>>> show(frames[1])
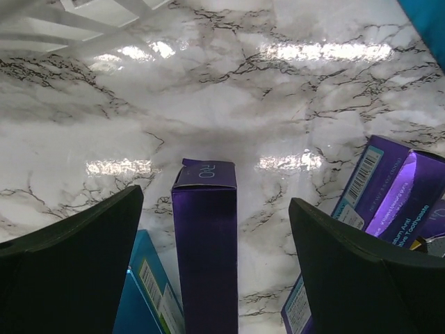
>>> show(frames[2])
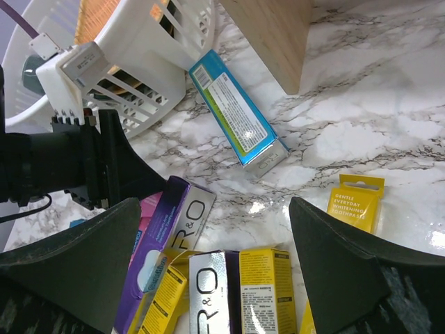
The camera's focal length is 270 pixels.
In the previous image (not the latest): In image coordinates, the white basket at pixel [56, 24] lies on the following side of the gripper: left.
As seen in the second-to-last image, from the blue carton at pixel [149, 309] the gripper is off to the right.
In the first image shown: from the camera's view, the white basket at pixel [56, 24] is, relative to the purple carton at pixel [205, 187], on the left.
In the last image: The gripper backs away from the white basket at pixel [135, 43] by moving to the right.
